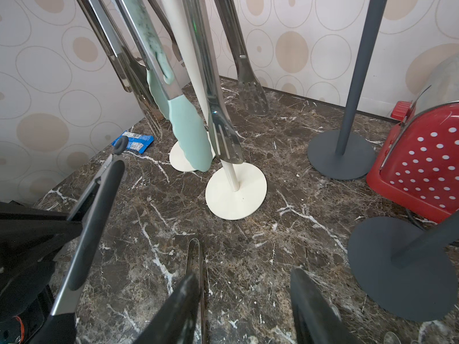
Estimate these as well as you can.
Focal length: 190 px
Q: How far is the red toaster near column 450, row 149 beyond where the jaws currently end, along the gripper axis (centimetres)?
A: 16.4 cm.
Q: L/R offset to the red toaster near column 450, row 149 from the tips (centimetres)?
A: 25.5 cm to the right.
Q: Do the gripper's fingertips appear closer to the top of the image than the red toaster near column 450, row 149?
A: No.
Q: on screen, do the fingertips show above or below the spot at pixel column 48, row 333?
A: Above.
